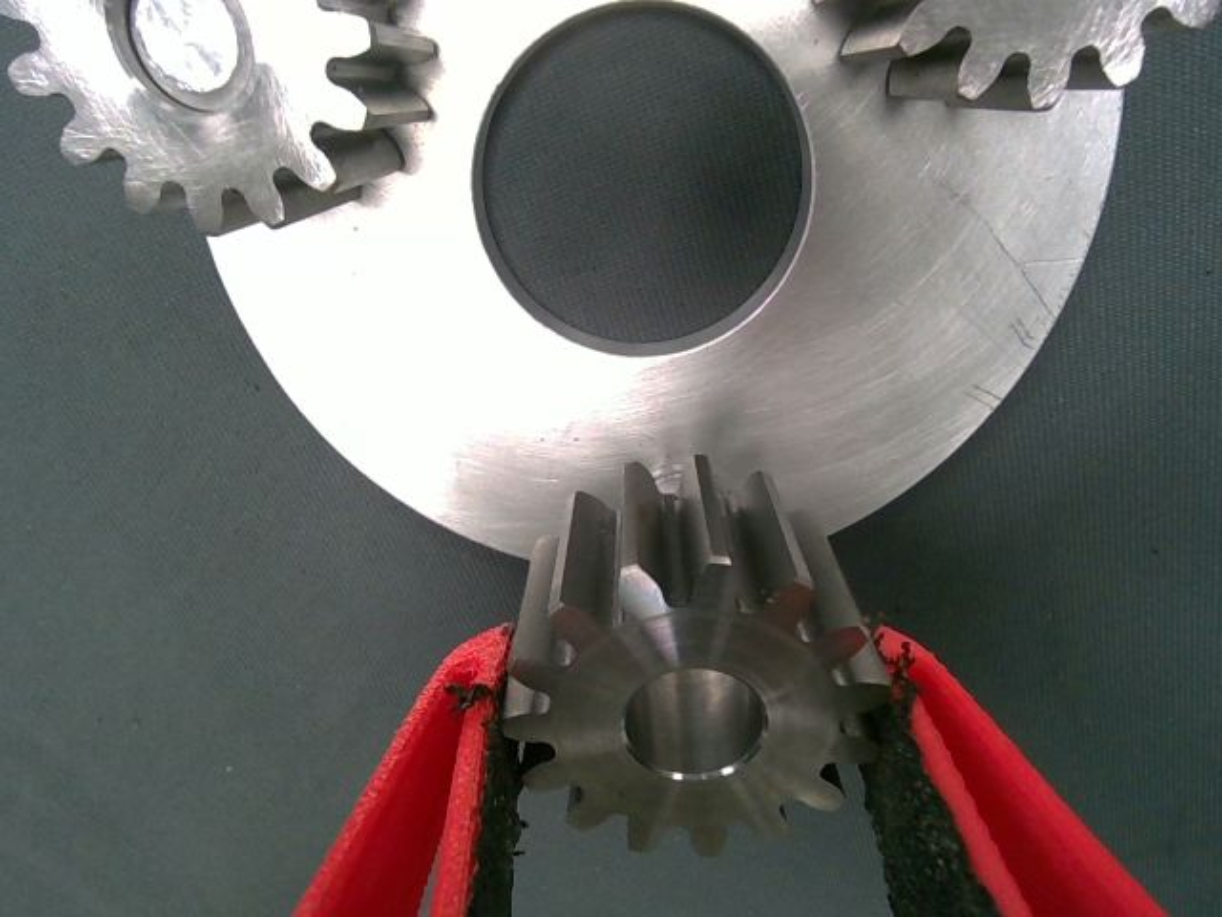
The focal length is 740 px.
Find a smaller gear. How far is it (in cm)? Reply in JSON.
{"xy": [694, 686], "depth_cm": 8.3}
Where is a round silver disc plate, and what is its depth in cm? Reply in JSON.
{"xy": [923, 281], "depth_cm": 11.1}
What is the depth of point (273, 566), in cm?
14.7
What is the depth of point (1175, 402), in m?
0.129
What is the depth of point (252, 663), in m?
0.158
